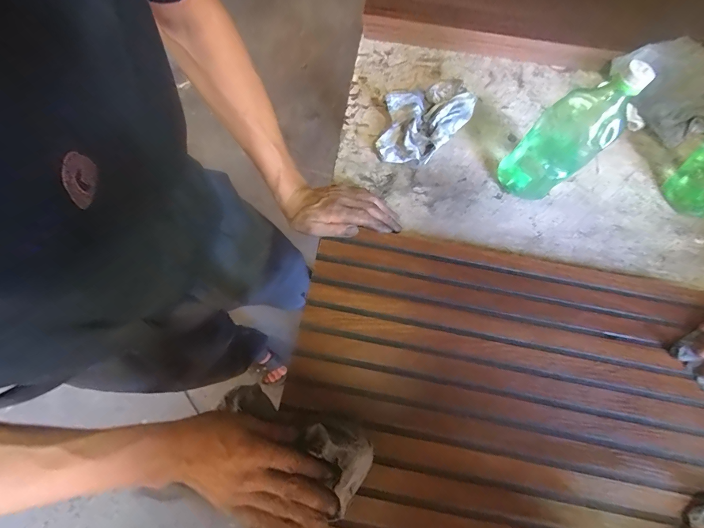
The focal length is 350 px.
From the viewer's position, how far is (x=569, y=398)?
414mm

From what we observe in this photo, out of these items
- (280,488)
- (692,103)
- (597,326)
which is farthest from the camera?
(692,103)

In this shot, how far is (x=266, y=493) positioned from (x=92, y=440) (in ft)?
0.551

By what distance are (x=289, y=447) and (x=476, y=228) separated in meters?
0.386

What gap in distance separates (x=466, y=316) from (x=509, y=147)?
32.2 centimetres

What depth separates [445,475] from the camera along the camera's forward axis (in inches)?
14.96

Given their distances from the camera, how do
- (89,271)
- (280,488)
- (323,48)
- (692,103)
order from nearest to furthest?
(89,271), (280,488), (692,103), (323,48)

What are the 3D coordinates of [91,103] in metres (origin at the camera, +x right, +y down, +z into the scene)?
(-0.163, -0.100, 0.217)

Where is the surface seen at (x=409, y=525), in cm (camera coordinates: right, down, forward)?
(6.0, 27.3, 36.2)

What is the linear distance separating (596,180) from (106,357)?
2.384 feet

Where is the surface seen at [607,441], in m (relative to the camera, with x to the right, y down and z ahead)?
(0.295, 0.204, 0.399)

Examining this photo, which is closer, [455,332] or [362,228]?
[455,332]

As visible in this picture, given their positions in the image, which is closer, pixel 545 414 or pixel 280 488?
pixel 280 488

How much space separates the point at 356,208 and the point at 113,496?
1233 mm

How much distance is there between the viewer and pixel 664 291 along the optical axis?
0.475 meters

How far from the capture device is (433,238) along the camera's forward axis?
498 mm

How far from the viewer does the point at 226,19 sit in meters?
0.358

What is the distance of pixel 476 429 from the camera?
0.401 meters

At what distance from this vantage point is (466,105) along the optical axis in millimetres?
549

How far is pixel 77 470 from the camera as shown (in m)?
0.306

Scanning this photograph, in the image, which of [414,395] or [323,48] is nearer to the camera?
[414,395]

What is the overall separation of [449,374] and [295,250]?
541 millimetres

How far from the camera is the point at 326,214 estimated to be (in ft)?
1.521
